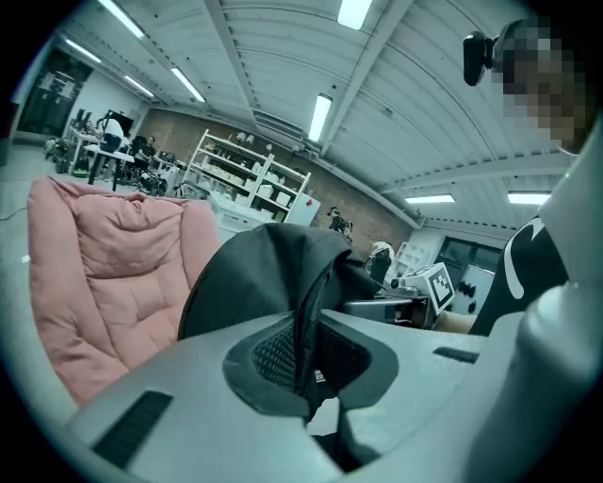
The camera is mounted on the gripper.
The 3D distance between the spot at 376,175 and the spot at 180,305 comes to 4.35 m.
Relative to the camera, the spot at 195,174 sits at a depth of 2.98 m.
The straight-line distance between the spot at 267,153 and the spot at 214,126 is 2.09 m.
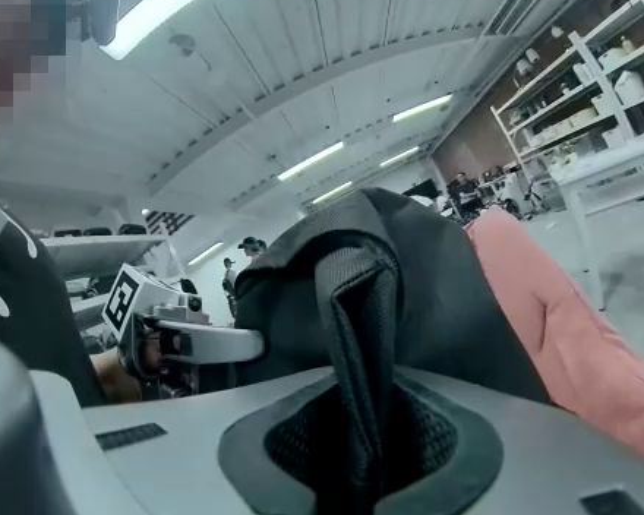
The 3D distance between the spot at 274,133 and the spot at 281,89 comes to 0.90 m.
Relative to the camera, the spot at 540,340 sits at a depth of 0.34 m.
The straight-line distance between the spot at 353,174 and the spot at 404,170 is 1.27 m.
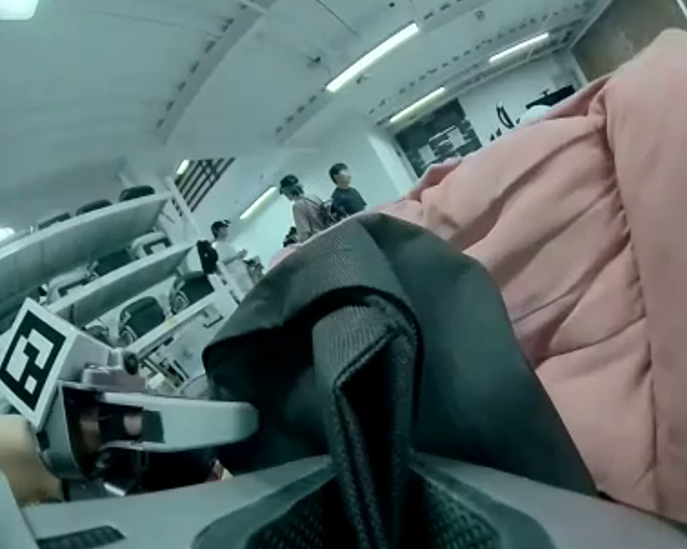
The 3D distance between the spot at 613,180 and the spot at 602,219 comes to 0.04 m.
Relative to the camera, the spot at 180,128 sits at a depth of 2.71 m.
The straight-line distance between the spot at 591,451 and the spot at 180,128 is 3.70 m.
